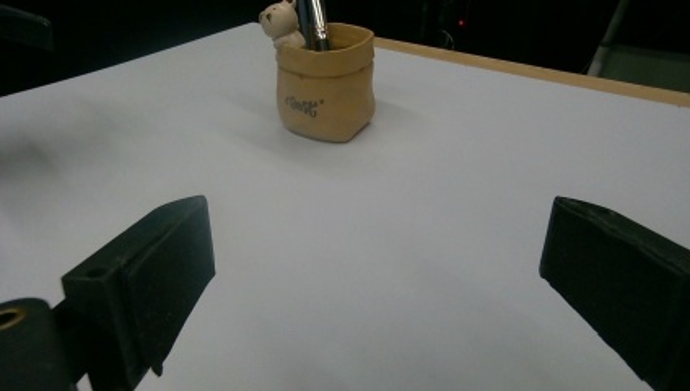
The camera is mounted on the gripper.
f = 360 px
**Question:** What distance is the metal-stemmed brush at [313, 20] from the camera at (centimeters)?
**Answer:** 26.9

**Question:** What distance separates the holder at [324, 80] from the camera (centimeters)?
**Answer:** 26.2

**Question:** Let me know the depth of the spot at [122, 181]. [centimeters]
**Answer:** 27.3

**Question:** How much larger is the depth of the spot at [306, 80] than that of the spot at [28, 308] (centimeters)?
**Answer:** 21.2

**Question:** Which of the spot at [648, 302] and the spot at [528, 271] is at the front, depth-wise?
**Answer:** spot at [648, 302]

